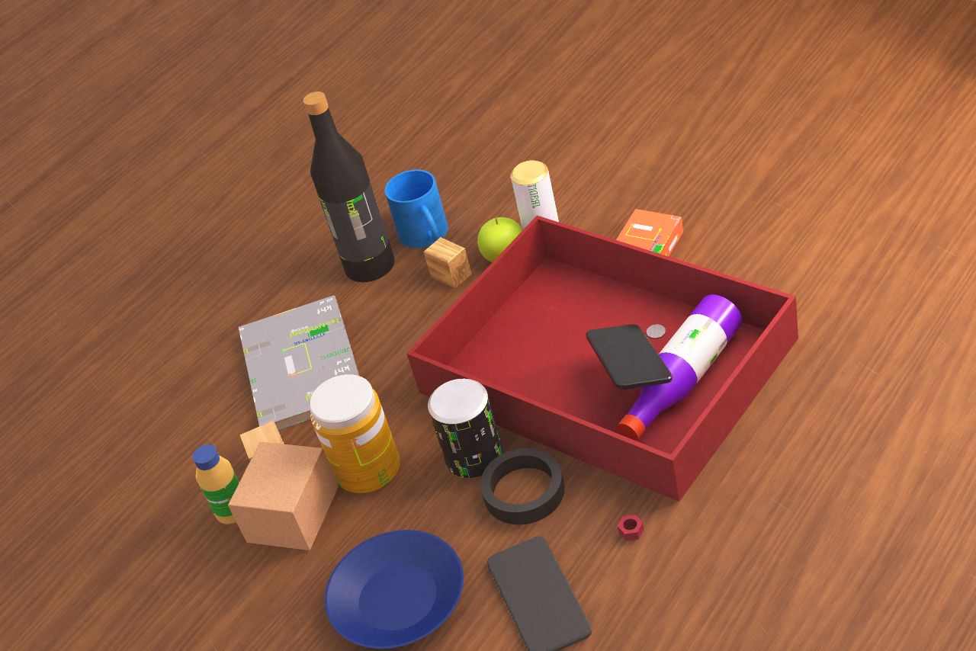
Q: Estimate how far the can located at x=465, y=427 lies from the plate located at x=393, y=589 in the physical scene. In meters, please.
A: It's about 0.21m.
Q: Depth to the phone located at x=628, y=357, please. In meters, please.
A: It's 1.74m away.
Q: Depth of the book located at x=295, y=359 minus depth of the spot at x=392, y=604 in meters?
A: Something like 0.32m.
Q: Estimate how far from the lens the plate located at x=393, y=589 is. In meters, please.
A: 1.64m, roughly.
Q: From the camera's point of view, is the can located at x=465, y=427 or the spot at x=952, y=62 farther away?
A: My answer is the spot at x=952, y=62.
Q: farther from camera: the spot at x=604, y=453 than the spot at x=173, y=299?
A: no
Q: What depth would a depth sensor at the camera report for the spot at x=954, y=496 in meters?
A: Looks like 1.59m.
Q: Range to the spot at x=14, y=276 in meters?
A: 2.24m from the camera.
